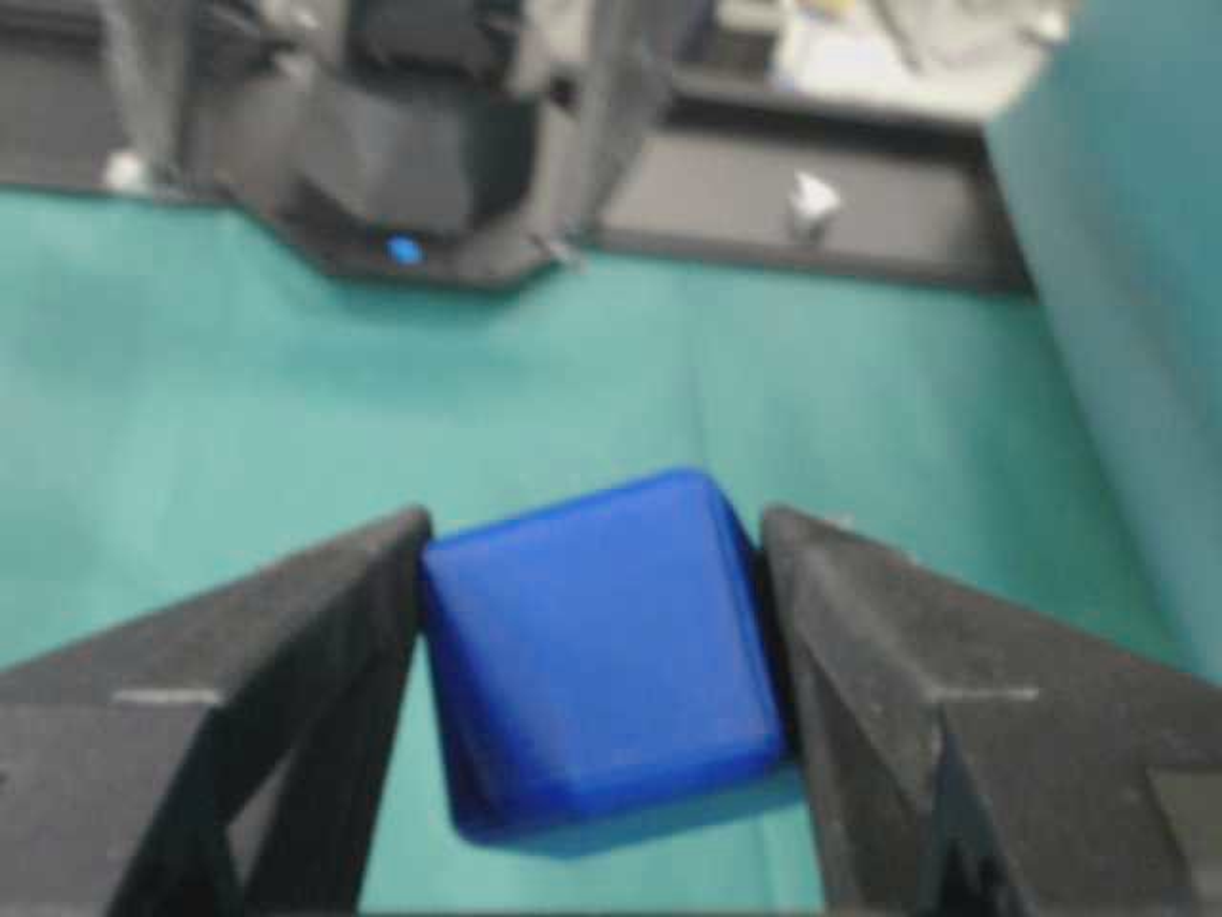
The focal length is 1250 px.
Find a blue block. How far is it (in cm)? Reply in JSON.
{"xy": [602, 654], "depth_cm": 13.5}
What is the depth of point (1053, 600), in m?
0.51
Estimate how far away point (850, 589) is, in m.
0.11
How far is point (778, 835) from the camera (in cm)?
42.6
